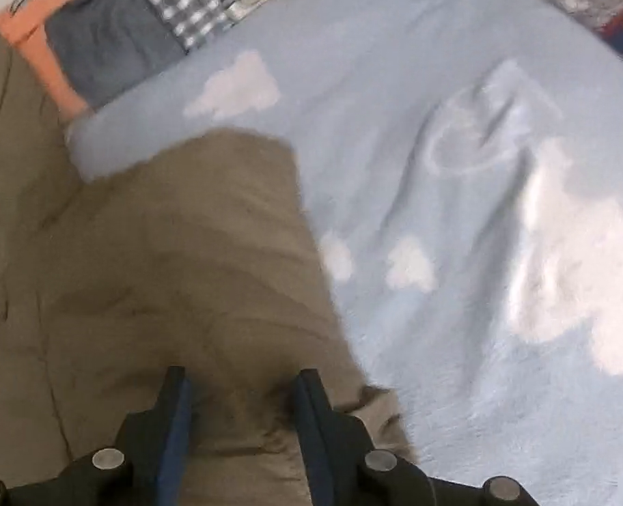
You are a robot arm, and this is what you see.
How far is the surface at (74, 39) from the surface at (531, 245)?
A straight line from the surface at (74, 39) to the surface at (531, 245) would be 0.44m long.
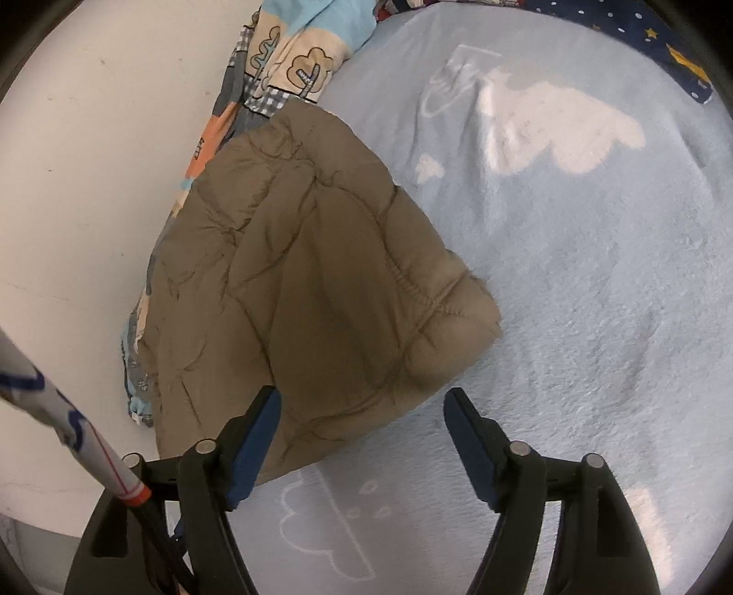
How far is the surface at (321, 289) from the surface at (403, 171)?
A straight line from the surface at (321, 289) to the surface at (403, 171) would be 0.14m long.
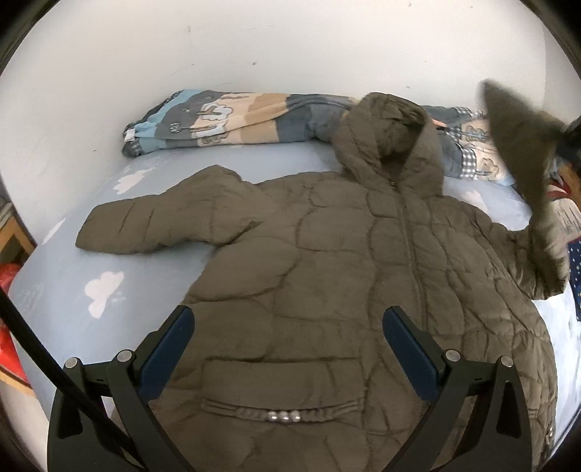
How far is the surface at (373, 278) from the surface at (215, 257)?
A straight line from the surface at (373, 278) to the surface at (215, 257) would be 0.19m long.
